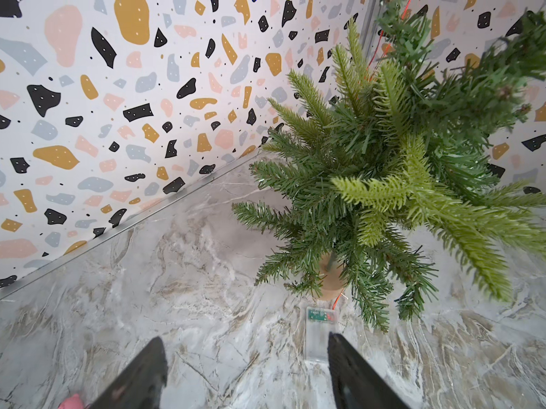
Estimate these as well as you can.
Next target the tree: what gripper-frame move gets the fingertips there in cm? -> The fingertips need to go 9.9 centimeters right, 3.9 centimeters up and 10.6 centimeters forward.
